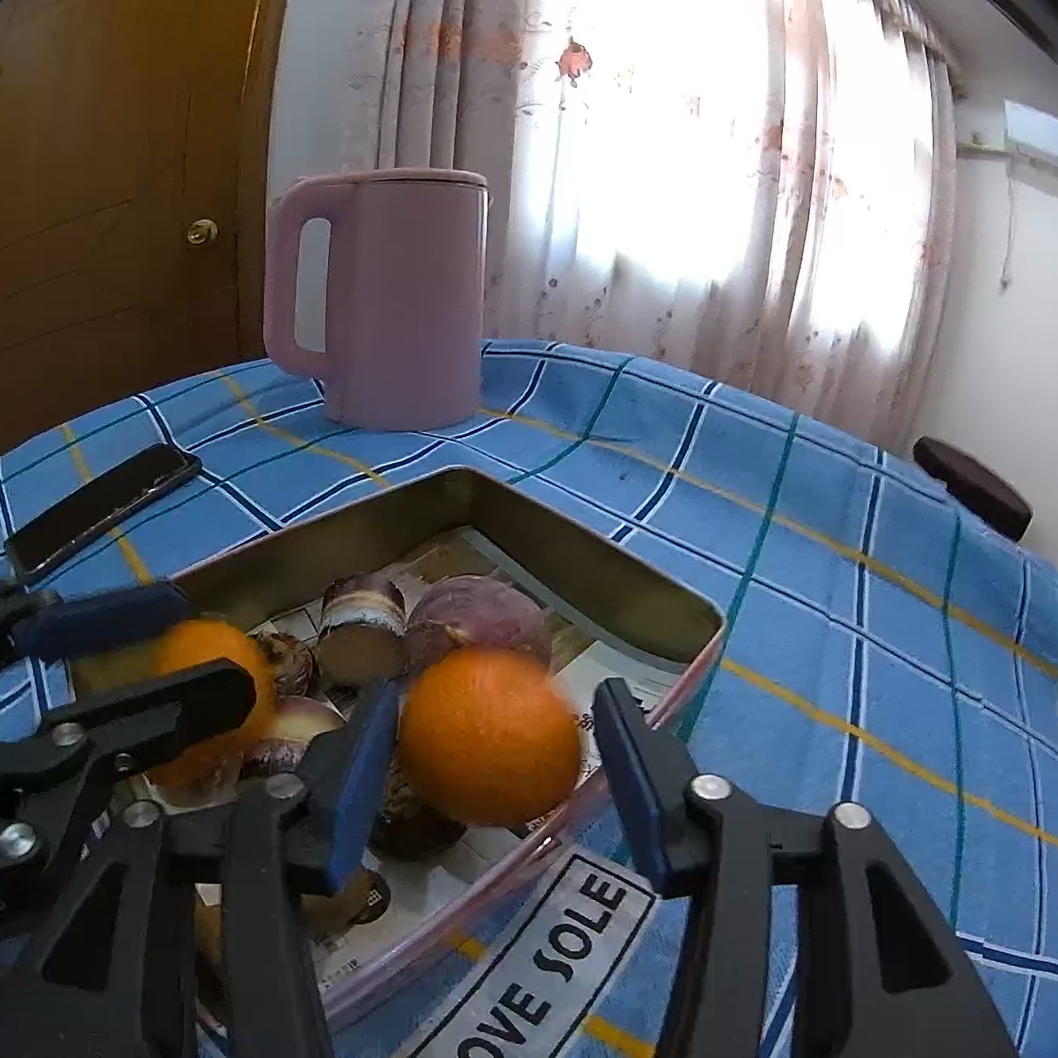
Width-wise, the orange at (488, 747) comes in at 1.5 in.
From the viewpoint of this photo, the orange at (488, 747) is 3.8 in away.
